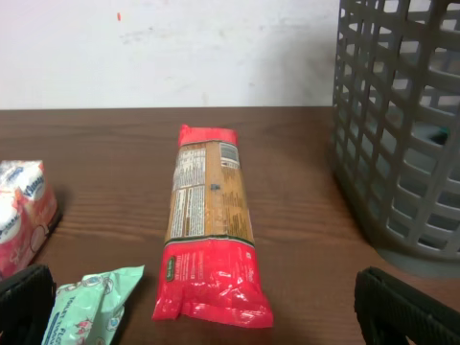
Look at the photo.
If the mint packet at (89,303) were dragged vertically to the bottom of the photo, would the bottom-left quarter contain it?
yes
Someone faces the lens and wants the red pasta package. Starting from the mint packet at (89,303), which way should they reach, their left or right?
left
